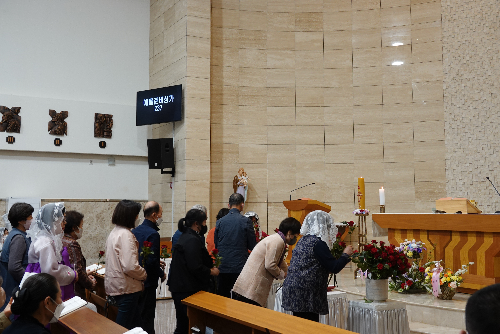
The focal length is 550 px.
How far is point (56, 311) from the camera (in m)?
2.665
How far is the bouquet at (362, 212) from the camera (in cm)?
840.0
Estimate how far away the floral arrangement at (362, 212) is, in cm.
840.0
